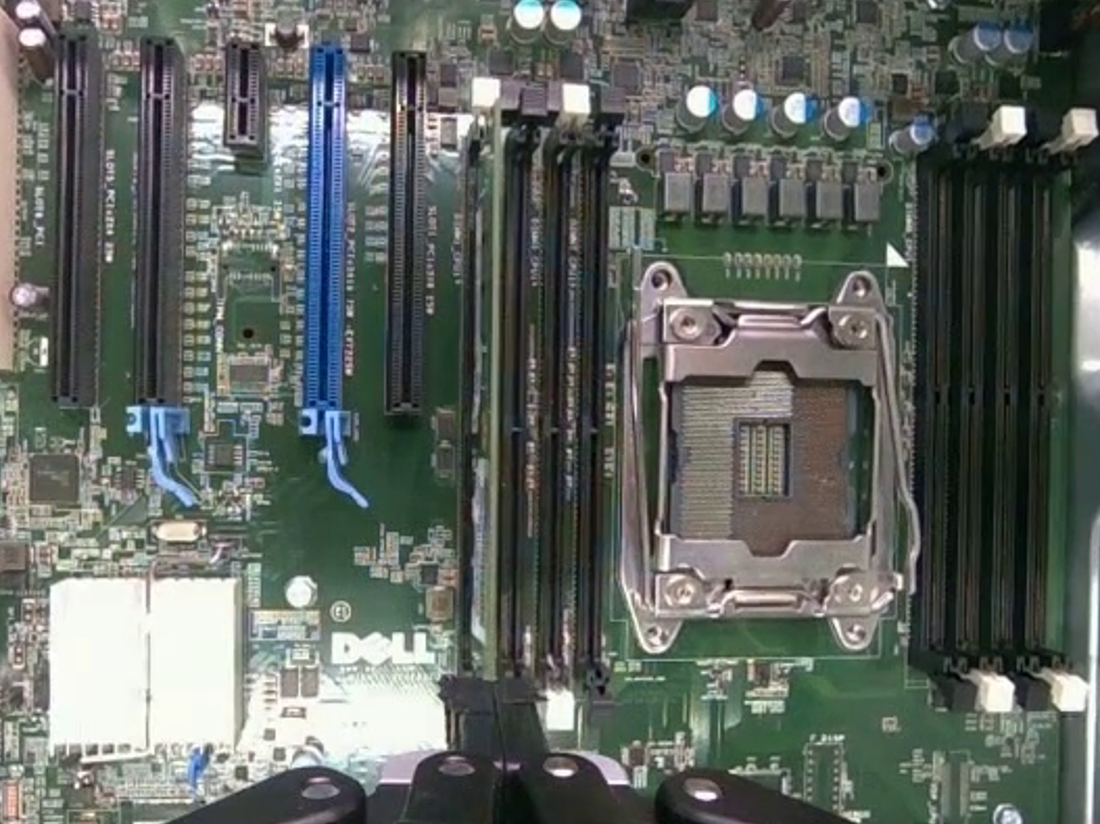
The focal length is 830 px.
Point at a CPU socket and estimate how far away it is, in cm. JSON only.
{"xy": [767, 501], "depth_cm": 21.9}
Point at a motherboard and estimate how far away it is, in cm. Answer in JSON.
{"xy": [391, 313], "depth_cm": 21.0}
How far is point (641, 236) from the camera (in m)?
0.218
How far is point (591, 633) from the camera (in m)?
0.214
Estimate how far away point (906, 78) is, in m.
0.223
